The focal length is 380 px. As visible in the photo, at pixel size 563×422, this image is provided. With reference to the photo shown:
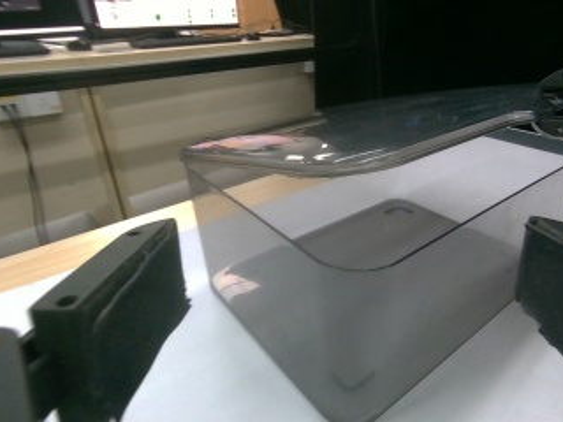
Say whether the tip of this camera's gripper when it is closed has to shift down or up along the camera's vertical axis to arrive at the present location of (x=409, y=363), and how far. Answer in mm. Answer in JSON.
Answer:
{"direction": "down", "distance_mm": 68}

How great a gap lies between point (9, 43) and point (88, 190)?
1.954ft

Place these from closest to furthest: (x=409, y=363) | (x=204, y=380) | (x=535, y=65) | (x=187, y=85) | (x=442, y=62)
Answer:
(x=409, y=363) < (x=204, y=380) < (x=535, y=65) < (x=442, y=62) < (x=187, y=85)

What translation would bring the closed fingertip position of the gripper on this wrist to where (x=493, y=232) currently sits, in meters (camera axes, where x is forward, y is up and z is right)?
(0.072, -0.004, 0.088)

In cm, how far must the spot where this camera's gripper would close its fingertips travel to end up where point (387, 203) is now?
29.6

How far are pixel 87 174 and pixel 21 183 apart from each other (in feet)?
0.597

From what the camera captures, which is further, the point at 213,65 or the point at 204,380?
the point at 213,65

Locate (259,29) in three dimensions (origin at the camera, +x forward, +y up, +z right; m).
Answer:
(1.950, 0.925, -0.108)

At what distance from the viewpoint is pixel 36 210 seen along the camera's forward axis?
127.3cm

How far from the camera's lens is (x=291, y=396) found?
203 millimetres

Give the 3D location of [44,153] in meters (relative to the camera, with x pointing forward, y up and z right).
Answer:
(1.233, 0.176, -0.726)

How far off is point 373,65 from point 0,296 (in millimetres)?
1361

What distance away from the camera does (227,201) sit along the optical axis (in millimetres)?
199

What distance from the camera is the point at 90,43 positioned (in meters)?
1.477

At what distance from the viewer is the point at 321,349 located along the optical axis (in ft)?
0.555

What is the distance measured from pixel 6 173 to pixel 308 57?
99.3 centimetres

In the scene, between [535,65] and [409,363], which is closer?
[409,363]

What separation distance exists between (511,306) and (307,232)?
17.3 centimetres

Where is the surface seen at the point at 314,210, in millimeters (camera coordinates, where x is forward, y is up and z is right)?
(346, 1, 30)

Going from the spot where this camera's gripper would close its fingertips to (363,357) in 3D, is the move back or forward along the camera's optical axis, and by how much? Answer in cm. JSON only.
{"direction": "forward", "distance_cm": 4.8}

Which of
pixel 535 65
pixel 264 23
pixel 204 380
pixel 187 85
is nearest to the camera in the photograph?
pixel 204 380

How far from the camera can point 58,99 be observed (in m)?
1.191

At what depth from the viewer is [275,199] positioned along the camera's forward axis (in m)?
0.316

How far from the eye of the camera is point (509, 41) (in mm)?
1054

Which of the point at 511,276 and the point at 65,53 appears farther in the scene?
the point at 65,53

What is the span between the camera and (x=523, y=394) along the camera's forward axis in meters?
0.191

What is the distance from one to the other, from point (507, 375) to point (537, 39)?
113.4cm
